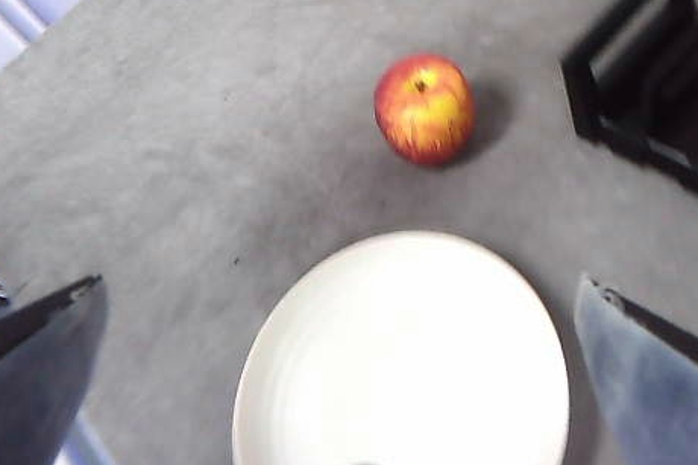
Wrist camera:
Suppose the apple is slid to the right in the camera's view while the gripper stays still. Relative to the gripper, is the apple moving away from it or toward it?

Away from it

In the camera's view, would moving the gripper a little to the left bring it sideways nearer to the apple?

No

